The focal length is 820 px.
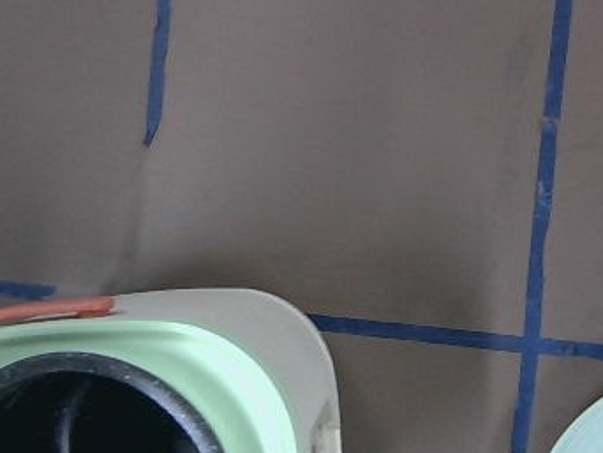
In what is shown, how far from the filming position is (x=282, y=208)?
0.514 m

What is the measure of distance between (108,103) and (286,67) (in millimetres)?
118

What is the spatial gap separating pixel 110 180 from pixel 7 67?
0.332ft

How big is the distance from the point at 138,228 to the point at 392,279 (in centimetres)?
16.6

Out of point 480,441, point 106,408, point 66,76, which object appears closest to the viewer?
point 106,408

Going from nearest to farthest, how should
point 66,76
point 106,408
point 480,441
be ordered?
point 106,408 < point 480,441 < point 66,76

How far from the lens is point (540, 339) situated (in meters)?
0.486

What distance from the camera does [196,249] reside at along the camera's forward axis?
52.7 cm

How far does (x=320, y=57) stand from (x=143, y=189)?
141 mm

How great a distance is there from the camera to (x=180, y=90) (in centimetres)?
52.4

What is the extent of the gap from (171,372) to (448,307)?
211 millimetres

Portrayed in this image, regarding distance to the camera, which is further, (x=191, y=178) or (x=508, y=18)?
(x=191, y=178)

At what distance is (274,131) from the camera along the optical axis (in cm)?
51.3

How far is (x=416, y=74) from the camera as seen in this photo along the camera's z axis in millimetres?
493

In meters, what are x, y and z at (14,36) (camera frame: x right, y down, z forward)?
(-0.186, -0.124, 0.546)

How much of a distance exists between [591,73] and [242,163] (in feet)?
0.718

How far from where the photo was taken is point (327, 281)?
0.510 meters

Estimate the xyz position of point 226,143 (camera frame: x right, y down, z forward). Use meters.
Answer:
(-0.047, -0.052, 0.520)

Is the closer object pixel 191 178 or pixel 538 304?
pixel 538 304

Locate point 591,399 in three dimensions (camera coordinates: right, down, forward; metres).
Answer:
(0.173, 0.103, 0.481)

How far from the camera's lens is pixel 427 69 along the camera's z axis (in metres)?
0.492

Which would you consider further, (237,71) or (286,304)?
(237,71)

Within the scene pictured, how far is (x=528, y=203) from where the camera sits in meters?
0.483
